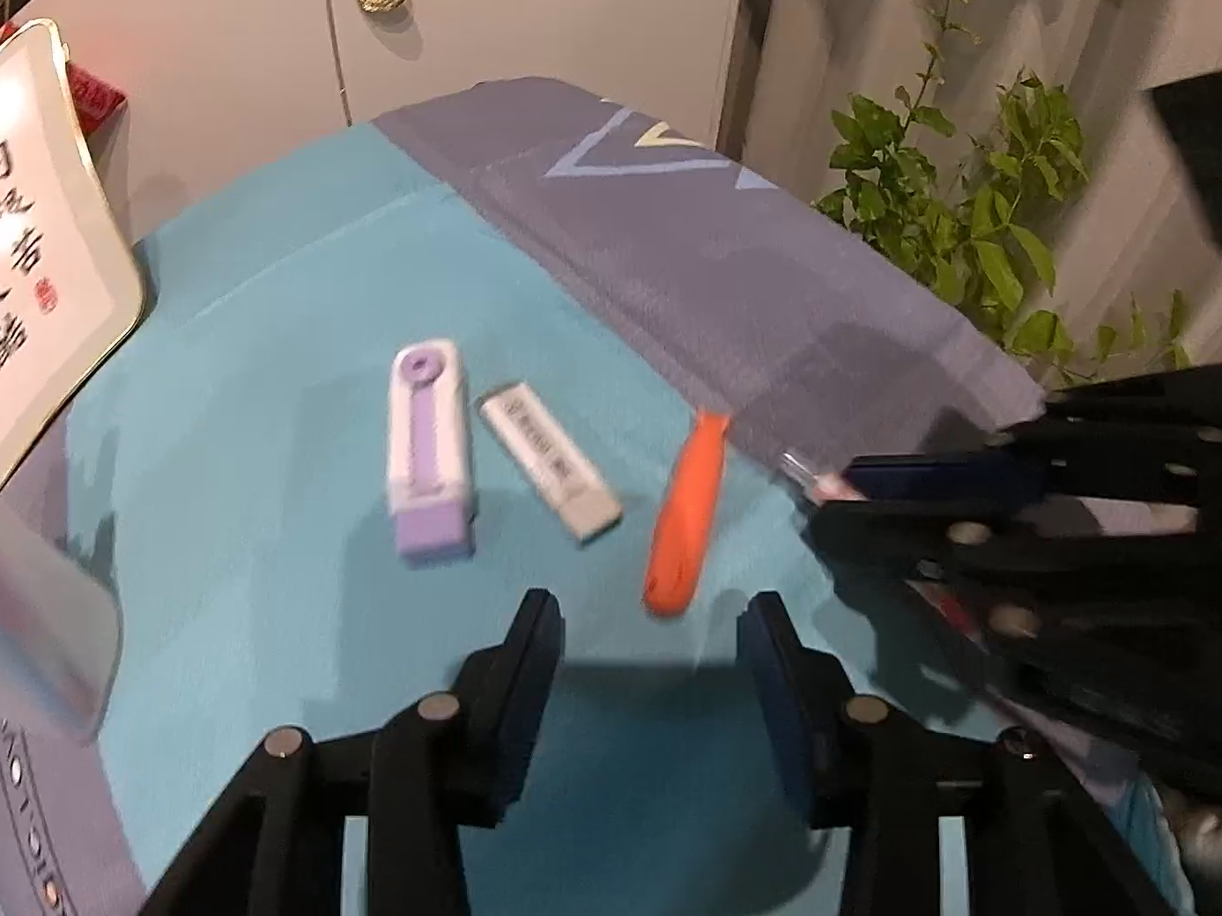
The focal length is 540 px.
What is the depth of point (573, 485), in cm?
14.9
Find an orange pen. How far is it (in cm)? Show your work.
Pixel: (688, 515)
Edges: (660, 509), (713, 520)
Apparent size = √((713 − 660)² + (520 − 509)²) = 54 px
Actual size ≈ 1.5 cm
Distance = focal length × actual size / apparent size = 540 × 1.5 / 54 = 15.0 cm
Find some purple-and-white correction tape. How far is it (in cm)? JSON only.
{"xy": [428, 448], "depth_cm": 14.5}
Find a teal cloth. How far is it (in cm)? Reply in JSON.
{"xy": [287, 387], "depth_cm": 17.0}
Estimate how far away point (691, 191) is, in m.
0.260
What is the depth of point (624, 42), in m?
0.534
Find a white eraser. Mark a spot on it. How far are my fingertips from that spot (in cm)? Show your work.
Where the fingertips would meet: pixel (659, 610), depth ≈ 13.1 cm
White eraser: pixel (551, 462), depth ≈ 15.2 cm
Ahead = object depth − fingertip depth = 15.2 − 13.1 = 2.1 cm
Right of the fingertips ≈ -3.1 cm
Down from the fingertips ≈ -3.7 cm
Total distance = √(ahead² + right² + down²) = √(2.1² + (-3.1)² + (-3.7)²) = 5.3 cm
